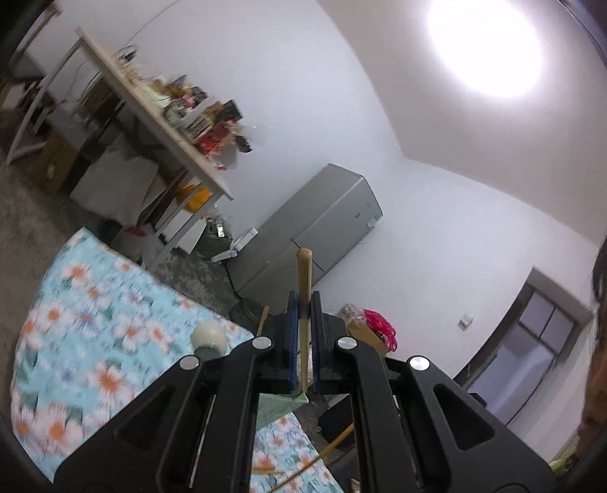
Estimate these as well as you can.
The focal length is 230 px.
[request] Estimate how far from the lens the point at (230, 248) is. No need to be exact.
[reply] 2.3 metres
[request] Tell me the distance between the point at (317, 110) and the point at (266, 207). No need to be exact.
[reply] 1.2 metres
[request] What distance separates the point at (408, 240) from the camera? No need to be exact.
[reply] 2.3 metres
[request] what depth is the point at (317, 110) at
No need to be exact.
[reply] 2.3 metres
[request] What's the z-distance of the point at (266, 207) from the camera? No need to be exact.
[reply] 2.5 metres
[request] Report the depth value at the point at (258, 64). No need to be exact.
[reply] 1.8 metres
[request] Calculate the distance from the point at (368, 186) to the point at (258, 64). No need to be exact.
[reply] 1.6 metres
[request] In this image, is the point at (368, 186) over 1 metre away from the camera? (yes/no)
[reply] yes
